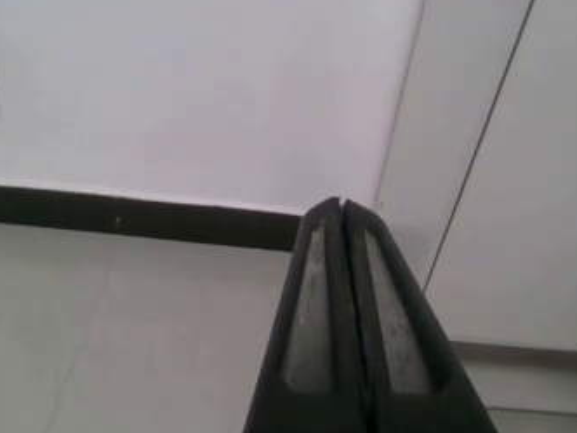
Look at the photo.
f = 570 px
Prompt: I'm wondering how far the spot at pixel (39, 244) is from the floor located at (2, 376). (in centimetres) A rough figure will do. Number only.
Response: 20

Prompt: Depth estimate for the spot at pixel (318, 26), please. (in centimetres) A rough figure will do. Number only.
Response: 63

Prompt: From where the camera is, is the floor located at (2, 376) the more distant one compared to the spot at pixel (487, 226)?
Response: Yes

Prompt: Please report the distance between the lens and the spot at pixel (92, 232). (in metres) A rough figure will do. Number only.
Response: 0.78

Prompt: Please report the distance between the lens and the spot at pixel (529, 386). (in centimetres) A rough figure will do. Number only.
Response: 70

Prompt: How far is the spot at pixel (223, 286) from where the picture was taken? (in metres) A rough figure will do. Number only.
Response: 0.75

